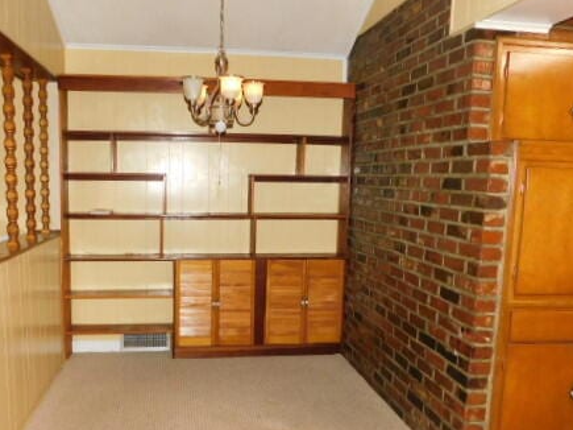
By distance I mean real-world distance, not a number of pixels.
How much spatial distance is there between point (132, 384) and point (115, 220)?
144 centimetres

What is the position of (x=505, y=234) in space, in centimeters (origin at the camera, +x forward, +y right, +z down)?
(253, 102, 9)

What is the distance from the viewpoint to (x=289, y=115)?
15.3 ft

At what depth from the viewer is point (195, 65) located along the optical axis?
14.6 ft

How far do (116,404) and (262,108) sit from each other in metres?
2.66

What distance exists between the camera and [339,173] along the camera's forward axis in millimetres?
4751

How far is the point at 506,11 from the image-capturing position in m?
2.43

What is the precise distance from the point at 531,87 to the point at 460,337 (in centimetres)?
124

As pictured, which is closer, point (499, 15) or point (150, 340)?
point (499, 15)

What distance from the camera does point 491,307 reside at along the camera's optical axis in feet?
8.34

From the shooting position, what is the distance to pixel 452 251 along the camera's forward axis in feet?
9.01

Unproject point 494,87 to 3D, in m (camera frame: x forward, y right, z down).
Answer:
(2.62, 0.98, -0.60)

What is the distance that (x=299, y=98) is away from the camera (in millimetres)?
4640

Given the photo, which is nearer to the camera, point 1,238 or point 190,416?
point 190,416

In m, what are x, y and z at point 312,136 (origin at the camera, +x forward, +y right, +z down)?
(4.48, 0.21, -0.65)

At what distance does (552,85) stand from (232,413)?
8.33ft

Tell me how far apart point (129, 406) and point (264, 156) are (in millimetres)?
2374

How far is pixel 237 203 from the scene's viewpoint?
182 inches

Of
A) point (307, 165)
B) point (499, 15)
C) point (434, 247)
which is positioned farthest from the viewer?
point (307, 165)

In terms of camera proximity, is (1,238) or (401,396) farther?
(1,238)

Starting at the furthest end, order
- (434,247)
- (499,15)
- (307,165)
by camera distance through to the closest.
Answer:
(307,165)
(434,247)
(499,15)

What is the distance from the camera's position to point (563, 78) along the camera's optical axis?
2663 millimetres

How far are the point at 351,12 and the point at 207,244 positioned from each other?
85.8 inches
